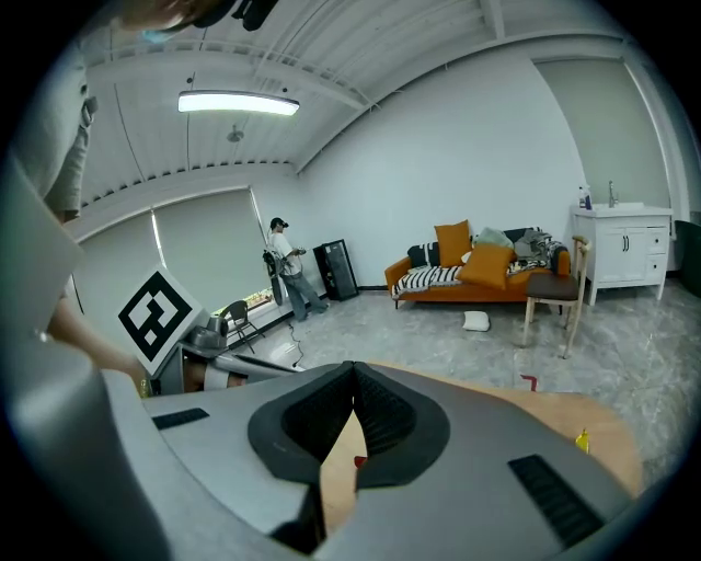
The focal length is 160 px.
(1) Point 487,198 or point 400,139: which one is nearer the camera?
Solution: point 487,198
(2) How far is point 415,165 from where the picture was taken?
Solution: 5.6 ft
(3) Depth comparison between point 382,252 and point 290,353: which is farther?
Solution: point 382,252
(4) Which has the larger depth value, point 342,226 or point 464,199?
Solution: point 342,226
